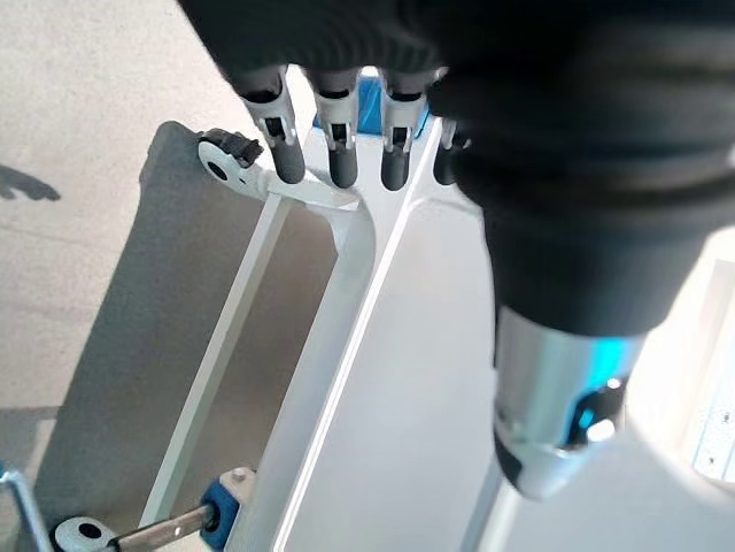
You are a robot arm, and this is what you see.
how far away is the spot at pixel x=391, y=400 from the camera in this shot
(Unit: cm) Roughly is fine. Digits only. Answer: 24
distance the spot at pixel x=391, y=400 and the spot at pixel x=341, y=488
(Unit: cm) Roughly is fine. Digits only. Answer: 6
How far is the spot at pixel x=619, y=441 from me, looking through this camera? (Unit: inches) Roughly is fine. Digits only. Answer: 7
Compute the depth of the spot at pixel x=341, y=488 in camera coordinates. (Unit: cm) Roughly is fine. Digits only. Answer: 24
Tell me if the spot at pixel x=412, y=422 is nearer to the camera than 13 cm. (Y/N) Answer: N
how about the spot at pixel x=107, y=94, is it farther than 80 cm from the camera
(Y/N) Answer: N
